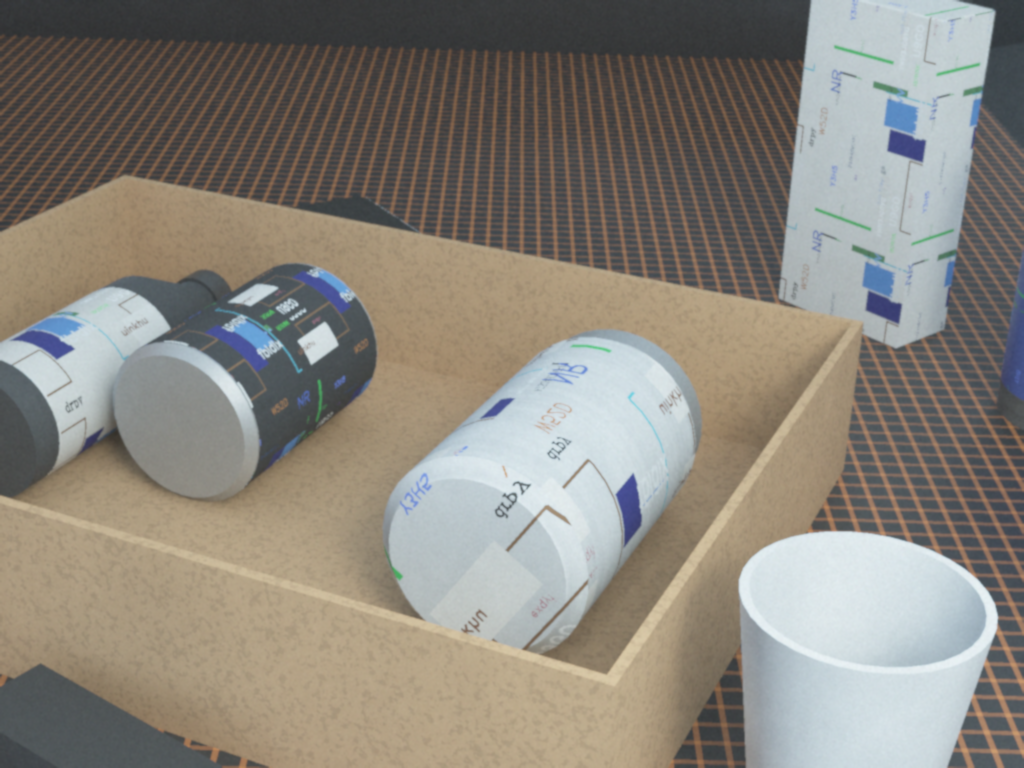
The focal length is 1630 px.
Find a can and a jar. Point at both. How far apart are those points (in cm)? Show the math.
Can: at (244, 381), depth ≈ 67.6 cm
Jar: at (544, 490), depth ≈ 57.2 cm
Difference in the image plane ≈ 12.8 cm
Depth difference = 67.6 − 57.2 = 10.4 cm
Total distance = √(difference in the image plane² + depth difference²) = √(12.8² + 10.4²) = 16.5 cm
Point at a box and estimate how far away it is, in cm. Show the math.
Location: (883, 161)
Edge pixels: (795, 154), (967, 181)
Size in the image = √((967 − 795)² + (181 − 154)²) = 174 px
Physical size ≈ 9.3 cm
Distance = focal length × physical size ÷ size in the image = 1630 × 9.3 ÷ 174 = 87.1 cm
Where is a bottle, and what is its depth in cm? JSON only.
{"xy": [82, 369], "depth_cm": 71.0}
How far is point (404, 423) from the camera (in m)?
0.78
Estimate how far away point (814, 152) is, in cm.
88.8
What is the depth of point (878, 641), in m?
0.53
